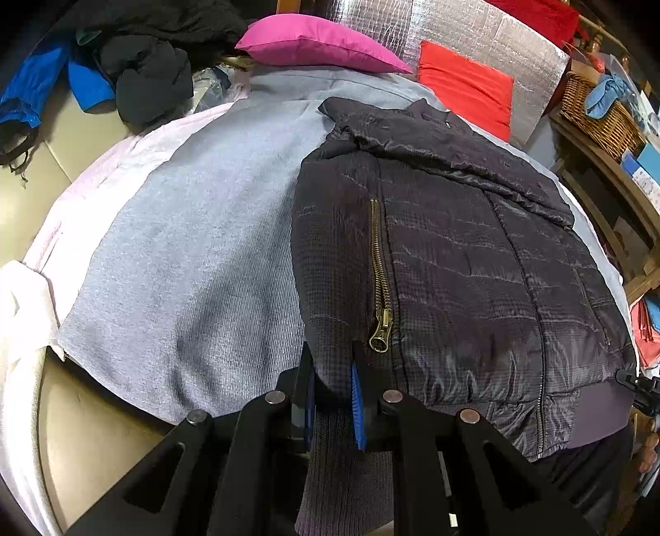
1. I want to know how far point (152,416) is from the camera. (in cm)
approximately 11.8 cm
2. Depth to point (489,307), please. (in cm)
approximately 17.0 cm
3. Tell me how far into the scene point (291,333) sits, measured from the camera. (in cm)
approximately 15.5 cm
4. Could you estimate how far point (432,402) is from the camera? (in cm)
approximately 13.4 cm
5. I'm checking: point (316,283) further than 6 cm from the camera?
yes
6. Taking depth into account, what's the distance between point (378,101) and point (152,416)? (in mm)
approximately 612 mm
